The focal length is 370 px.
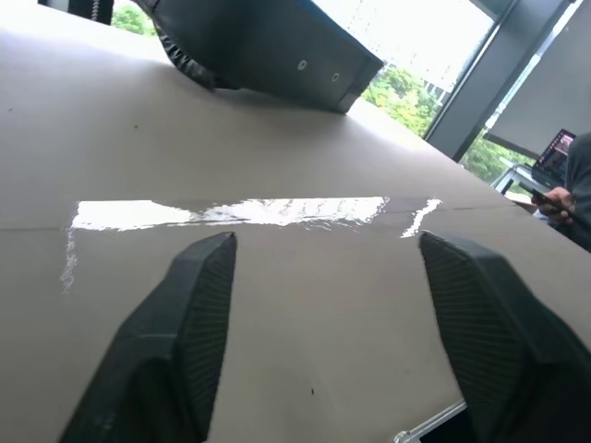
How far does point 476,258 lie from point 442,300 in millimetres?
17

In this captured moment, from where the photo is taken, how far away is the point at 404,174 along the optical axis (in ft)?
1.428

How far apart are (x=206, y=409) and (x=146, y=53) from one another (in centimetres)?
42.1

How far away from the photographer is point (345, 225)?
258 mm

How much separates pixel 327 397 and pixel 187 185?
141 mm

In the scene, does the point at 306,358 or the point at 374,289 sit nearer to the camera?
the point at 306,358

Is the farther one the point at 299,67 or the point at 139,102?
the point at 299,67

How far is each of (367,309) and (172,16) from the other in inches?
12.77

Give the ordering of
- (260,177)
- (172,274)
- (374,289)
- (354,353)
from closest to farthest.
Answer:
(172,274) → (354,353) → (374,289) → (260,177)

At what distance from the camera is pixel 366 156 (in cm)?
42.7

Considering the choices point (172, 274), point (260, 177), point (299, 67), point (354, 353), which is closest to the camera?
point (172, 274)

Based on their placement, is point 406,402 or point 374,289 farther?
point 374,289

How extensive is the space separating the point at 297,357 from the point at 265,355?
14mm

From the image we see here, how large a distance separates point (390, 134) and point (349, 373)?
0.521 m

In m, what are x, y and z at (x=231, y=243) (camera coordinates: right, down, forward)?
(-0.018, 0.006, 0.101)

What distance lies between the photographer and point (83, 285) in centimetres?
13.2

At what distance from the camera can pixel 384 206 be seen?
0.325 metres

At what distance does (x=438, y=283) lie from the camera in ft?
0.299

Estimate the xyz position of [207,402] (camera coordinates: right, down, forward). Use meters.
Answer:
(-0.018, 0.036, 0.071)

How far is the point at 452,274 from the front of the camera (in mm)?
83

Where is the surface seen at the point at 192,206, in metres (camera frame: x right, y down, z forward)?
(-0.057, -0.009, 0.199)

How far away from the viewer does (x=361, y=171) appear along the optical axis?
0.376 meters

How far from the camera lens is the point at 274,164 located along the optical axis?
0.294m
